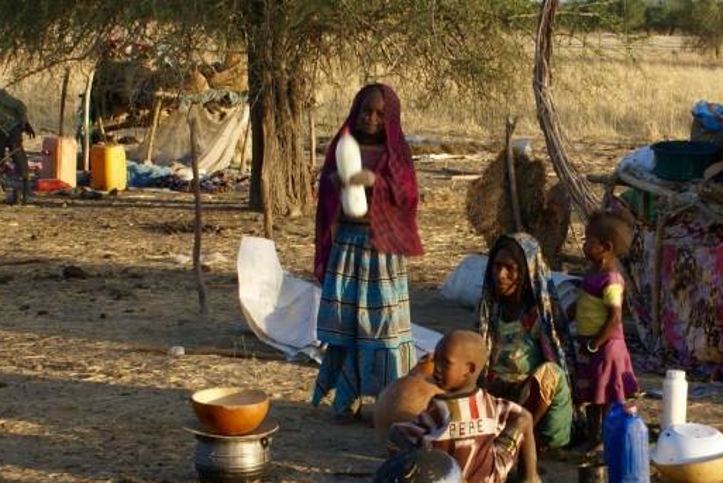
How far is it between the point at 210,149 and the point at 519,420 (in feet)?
42.1

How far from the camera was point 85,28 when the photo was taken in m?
13.5

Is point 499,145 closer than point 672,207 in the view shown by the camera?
No

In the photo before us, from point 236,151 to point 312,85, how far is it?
13.9 ft

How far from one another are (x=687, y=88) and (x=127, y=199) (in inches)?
752

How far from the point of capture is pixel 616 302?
672 cm

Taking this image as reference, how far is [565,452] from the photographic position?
269 inches

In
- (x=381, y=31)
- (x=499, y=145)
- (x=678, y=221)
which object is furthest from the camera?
(x=499, y=145)

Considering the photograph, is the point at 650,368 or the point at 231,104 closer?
the point at 650,368

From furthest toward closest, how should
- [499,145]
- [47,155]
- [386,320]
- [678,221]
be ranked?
[499,145]
[47,155]
[678,221]
[386,320]

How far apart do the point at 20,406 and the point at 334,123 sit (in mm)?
17839

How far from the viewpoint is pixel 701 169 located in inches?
371

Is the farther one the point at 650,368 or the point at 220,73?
the point at 220,73

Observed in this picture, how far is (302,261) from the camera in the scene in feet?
41.1

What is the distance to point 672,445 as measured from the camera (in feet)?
20.9

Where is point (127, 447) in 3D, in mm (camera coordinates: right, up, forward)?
(-1016, -900, 7145)

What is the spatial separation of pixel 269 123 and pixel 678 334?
6.77 metres

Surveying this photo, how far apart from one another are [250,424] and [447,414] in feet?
2.71

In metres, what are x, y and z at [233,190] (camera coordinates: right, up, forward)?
(-1.40, 0.56, 17.98)

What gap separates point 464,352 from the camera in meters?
6.15

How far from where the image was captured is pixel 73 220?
50.9 feet

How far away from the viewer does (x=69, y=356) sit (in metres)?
9.14

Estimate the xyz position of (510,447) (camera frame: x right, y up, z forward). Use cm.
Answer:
(58, -80, 624)
